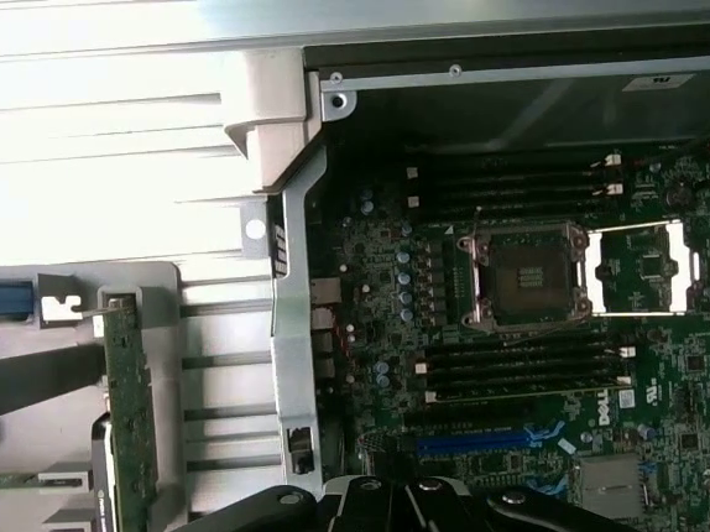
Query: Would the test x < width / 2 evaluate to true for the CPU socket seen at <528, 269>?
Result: no
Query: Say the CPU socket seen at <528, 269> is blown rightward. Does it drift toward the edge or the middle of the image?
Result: the edge
